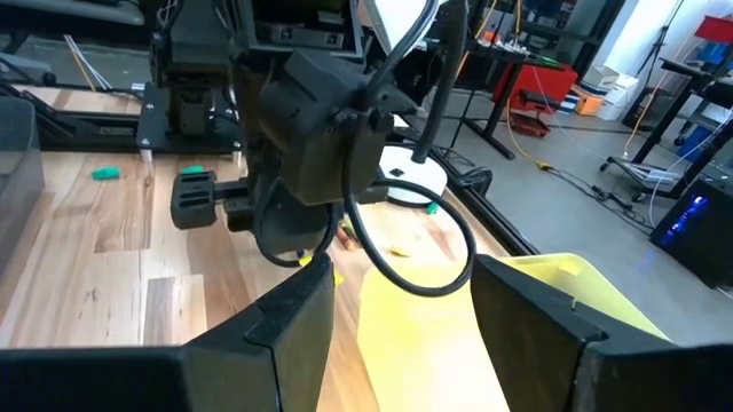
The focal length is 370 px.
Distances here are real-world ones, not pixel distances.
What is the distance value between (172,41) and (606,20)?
512.4 cm

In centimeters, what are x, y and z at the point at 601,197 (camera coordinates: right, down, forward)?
(177.7, -6.2, 287.6)

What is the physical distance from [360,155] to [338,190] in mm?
26

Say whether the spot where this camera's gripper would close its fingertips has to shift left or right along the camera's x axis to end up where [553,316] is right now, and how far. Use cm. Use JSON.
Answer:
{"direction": "right", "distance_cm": 2.3}

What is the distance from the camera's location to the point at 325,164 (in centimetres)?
20.7

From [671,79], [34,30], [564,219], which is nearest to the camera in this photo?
[34,30]

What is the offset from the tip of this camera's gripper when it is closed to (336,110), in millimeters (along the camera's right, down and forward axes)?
(-30, -68, 84)

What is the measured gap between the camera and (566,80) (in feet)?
11.208

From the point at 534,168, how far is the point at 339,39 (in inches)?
121.29

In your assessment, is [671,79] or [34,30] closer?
[34,30]

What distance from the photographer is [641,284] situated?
2042mm

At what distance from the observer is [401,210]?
0.506 m

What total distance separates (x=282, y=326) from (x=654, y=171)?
3921 millimetres

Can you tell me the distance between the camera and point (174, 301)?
1.015 feet

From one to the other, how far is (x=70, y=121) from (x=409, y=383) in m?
0.473

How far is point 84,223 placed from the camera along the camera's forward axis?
352 millimetres

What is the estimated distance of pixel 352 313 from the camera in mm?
346

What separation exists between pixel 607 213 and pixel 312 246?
295.7 cm

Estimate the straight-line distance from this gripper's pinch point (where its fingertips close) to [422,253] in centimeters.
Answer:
33.8

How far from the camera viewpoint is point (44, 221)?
0.343 m

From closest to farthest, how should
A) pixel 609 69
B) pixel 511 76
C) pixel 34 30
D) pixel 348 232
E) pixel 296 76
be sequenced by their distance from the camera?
pixel 296 76 < pixel 348 232 < pixel 34 30 < pixel 511 76 < pixel 609 69

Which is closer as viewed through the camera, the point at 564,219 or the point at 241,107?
the point at 241,107

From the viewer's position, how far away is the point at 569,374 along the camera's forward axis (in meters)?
0.062

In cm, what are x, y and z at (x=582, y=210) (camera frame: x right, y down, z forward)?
(148.0, 3.3, 262.3)

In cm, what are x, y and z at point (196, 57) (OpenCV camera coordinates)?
(-19.7, -16.4, 40.9)

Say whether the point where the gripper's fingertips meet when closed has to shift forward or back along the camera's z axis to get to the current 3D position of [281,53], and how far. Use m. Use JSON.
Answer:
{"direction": "forward", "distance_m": 0.108}
